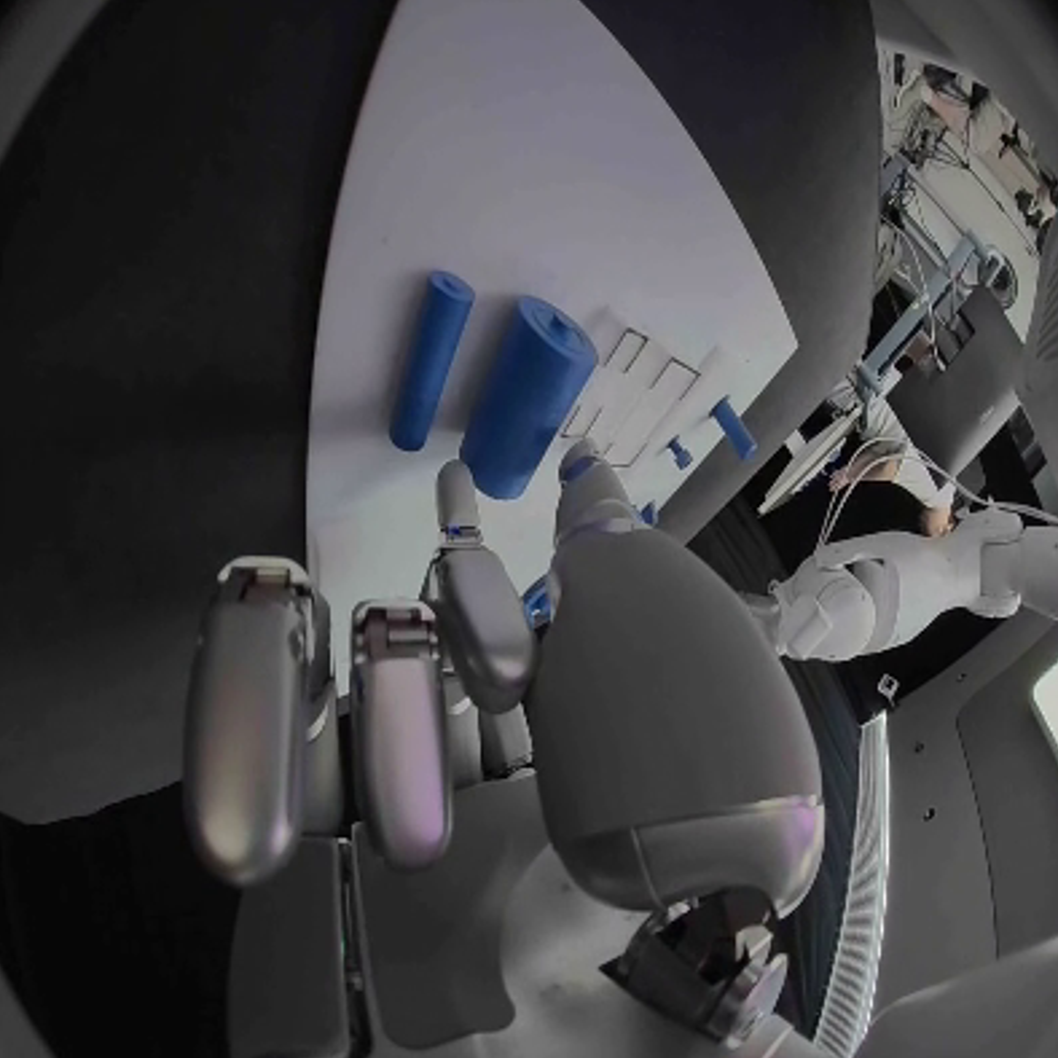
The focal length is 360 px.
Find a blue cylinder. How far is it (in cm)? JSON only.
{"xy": [546, 358], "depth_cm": 10.6}
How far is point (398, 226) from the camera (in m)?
0.076
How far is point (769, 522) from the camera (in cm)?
203.6
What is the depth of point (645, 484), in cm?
31.7
